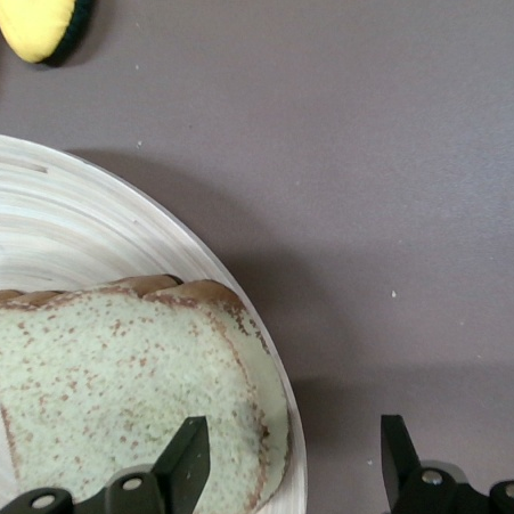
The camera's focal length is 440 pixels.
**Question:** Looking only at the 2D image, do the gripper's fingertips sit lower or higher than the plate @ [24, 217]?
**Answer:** lower

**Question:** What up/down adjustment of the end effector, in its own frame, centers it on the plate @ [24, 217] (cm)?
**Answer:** up by 8.1

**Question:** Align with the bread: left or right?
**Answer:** left

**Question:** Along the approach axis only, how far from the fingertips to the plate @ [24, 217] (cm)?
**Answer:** 5.4

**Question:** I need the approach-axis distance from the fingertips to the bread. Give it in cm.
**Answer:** 2.8

